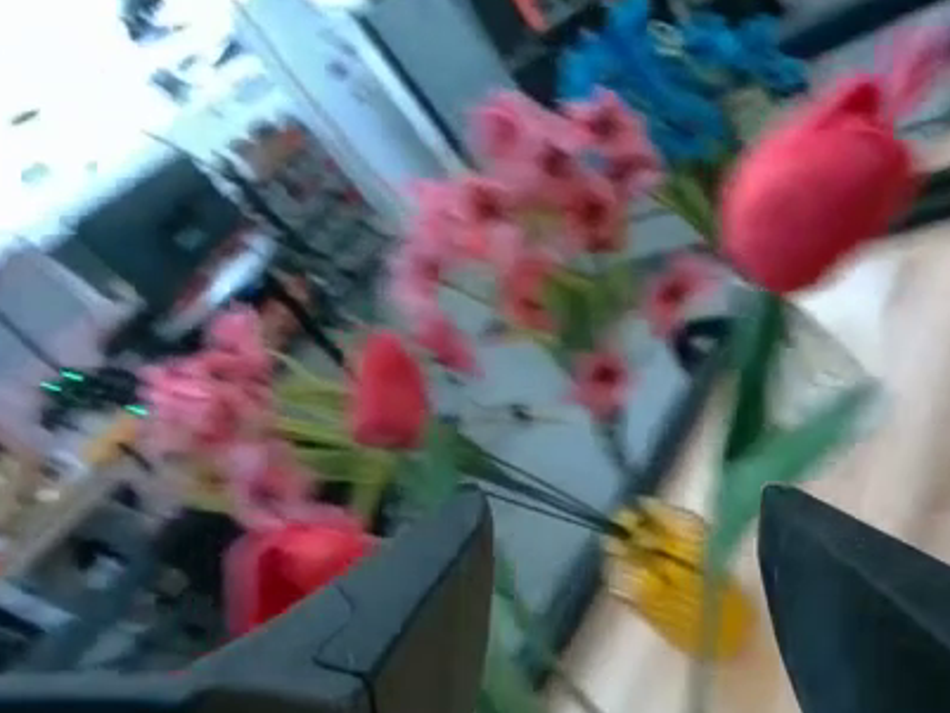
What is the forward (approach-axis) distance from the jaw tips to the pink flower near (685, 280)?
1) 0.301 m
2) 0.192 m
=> 2
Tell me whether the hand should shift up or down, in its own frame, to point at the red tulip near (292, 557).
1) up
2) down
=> 2
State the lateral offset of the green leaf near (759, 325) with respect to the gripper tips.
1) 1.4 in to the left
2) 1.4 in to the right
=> 2
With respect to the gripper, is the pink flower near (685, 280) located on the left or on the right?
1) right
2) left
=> 1
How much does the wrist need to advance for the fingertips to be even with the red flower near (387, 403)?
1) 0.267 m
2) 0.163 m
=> 2
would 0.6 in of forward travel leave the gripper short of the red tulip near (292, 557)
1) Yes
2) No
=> 1
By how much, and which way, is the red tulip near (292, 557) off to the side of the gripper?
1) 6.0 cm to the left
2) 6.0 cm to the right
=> 1
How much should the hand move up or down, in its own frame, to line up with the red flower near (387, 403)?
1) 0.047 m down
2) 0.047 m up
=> 1
